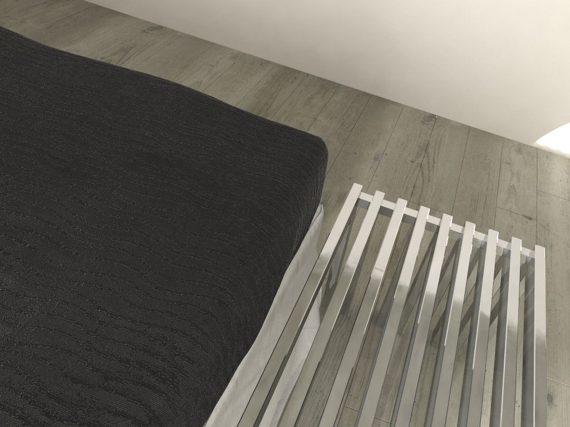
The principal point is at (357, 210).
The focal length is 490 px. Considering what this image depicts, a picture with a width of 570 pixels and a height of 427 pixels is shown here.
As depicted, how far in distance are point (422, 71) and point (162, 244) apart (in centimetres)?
222

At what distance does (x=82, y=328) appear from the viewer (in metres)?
0.73

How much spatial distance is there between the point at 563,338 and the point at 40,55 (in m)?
1.94

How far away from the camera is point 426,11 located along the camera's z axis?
257 cm

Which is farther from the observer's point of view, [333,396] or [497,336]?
[497,336]

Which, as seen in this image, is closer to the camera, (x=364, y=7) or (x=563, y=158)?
(x=364, y=7)

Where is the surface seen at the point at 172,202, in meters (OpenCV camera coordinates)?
(-0.36, -0.01, 0.94)

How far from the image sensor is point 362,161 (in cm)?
246

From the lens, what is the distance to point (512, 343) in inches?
44.8

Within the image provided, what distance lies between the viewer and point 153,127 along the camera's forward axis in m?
1.09

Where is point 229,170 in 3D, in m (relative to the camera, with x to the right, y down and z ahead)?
(-0.28, -0.08, 1.05)

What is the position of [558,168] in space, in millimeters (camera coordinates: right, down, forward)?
(1139, -237, 2767)

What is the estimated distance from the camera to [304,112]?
268 cm

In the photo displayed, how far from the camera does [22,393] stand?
2.11 ft

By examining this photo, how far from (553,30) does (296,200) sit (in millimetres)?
2006

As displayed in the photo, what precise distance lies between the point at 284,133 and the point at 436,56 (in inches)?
70.1

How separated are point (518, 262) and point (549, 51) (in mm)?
1627

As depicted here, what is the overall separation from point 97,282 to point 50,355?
0.43 ft

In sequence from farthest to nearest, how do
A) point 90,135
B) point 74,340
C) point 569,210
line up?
point 569,210 → point 90,135 → point 74,340

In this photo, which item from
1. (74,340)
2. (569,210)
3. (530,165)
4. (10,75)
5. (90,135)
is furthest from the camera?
(530,165)

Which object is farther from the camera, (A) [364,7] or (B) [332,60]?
(B) [332,60]

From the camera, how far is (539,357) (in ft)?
3.70

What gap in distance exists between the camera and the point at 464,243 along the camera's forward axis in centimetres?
135
